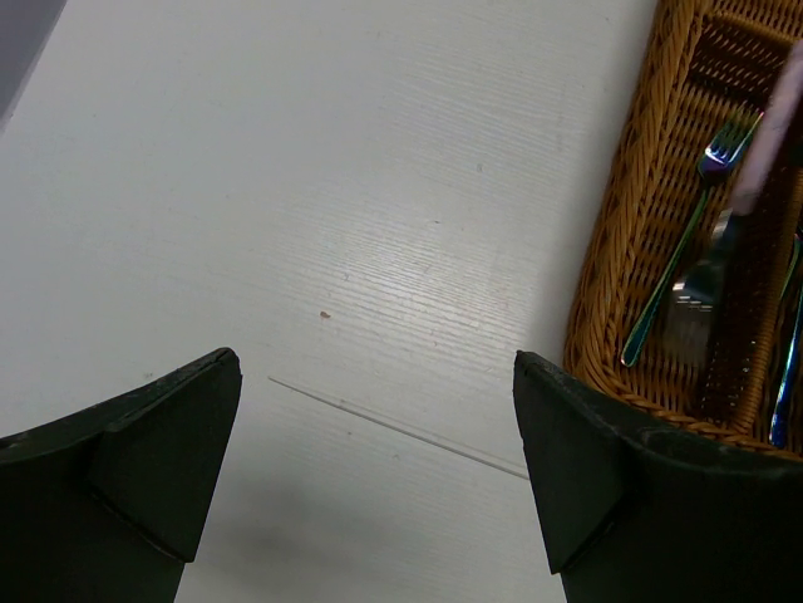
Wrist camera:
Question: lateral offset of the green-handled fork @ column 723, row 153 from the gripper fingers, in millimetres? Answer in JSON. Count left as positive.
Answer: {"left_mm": -244}

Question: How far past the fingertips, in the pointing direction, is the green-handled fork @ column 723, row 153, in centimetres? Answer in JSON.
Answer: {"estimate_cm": 22.9}

